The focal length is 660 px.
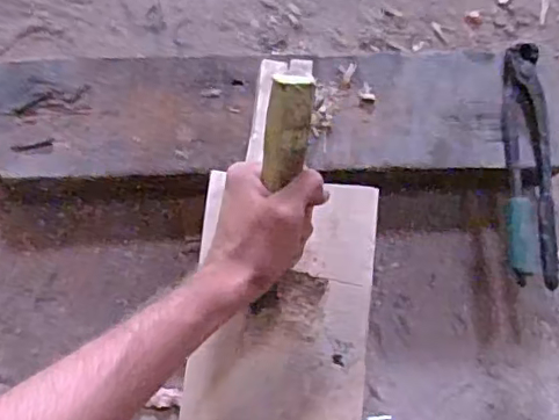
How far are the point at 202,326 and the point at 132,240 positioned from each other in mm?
241

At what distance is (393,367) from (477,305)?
0.100m

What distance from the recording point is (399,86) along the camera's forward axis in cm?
59.4

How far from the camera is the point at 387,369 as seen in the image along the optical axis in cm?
61.3

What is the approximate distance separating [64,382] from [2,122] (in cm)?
30.4

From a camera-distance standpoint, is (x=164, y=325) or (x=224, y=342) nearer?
(x=164, y=325)

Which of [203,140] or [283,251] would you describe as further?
[203,140]

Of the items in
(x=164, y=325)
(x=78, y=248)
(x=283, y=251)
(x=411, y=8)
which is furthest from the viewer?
(x=411, y=8)

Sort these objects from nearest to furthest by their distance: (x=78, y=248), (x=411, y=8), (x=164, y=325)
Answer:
(x=164, y=325) < (x=78, y=248) < (x=411, y=8)

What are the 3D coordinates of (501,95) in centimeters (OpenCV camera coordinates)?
(19.9, -10.2, 60.0)

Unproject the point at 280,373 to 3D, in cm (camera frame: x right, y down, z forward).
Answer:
(0.0, 12.2, 49.2)

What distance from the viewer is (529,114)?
1.936ft

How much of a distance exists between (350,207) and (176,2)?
308 millimetres

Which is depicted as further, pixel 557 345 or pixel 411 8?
pixel 411 8

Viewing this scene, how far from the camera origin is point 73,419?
32.6 centimetres

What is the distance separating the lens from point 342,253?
1.676ft

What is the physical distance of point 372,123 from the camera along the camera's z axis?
0.592 m

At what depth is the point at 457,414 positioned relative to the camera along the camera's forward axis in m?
0.609

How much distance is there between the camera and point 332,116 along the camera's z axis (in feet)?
1.946

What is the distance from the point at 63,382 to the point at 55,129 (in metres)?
0.284

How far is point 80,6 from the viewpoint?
2.158 ft

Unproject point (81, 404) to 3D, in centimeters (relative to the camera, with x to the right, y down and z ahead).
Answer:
(-10.1, 10.0, 33.2)

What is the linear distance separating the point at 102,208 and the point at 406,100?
0.994ft
